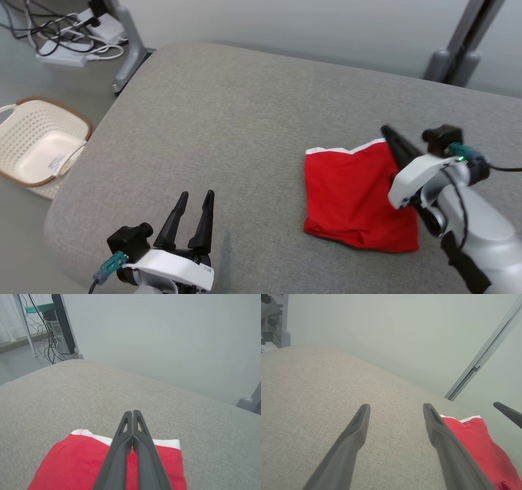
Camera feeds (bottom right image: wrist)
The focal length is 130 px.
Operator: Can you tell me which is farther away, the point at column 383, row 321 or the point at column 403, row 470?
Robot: I'd go with the point at column 383, row 321.
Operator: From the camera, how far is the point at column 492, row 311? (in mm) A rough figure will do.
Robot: 543 mm, roughly.
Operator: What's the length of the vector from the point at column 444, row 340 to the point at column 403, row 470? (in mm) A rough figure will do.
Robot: I'd say 610 mm.
